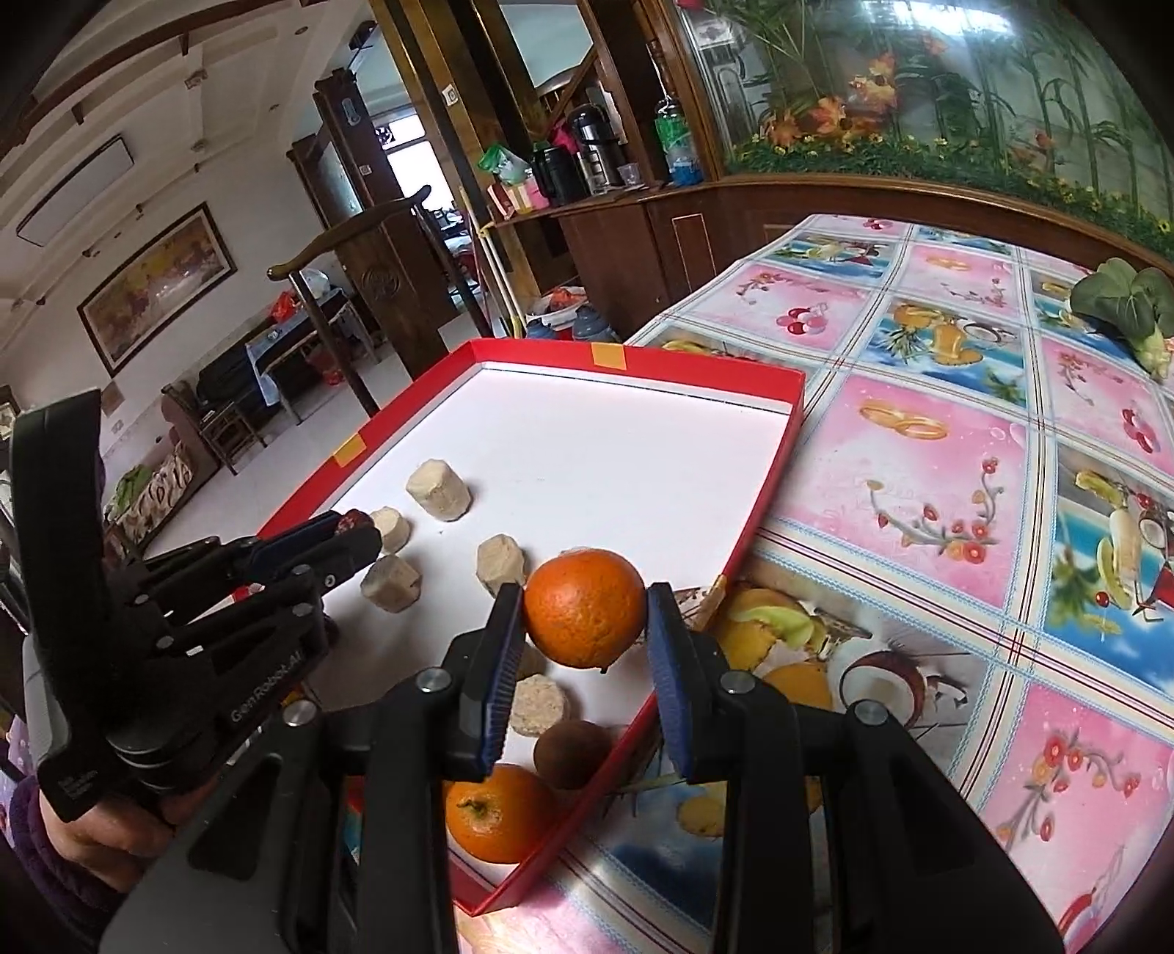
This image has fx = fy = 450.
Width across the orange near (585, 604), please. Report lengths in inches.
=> 1.2
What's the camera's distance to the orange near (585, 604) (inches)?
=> 4.2
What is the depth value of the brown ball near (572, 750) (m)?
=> 0.120
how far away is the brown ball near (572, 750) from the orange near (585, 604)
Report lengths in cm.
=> 5.3
